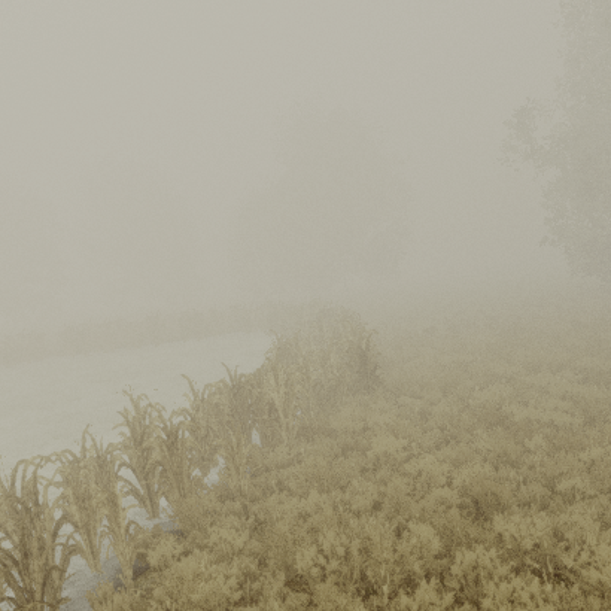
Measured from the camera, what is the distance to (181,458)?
23.0 ft

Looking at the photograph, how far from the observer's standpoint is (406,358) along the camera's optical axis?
16.1 m

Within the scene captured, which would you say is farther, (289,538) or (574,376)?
(574,376)

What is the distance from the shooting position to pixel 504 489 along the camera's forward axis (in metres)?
6.20

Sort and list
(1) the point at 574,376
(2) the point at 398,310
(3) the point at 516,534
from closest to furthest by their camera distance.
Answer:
1. (3) the point at 516,534
2. (1) the point at 574,376
3. (2) the point at 398,310

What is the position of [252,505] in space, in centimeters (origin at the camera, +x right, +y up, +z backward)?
(-86, -322, -740)

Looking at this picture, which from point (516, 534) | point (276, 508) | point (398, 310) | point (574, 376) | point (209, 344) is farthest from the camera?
point (398, 310)

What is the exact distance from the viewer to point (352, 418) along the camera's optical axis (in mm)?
9898

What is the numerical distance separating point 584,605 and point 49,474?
1065cm

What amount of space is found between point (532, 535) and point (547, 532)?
18cm

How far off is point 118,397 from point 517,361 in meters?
14.0

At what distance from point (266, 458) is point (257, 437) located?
104 inches

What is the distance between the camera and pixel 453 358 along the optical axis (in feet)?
49.4

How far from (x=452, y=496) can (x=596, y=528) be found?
1.77 meters

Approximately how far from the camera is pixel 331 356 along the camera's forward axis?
12407mm

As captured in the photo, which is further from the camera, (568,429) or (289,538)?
(568,429)

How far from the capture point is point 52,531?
560cm

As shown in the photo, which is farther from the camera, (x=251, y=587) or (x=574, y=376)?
(x=574, y=376)

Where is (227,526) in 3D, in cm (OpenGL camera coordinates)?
(-99, -280, -579)

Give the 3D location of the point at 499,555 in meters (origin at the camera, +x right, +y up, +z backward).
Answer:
(2.13, -2.76, -5.23)
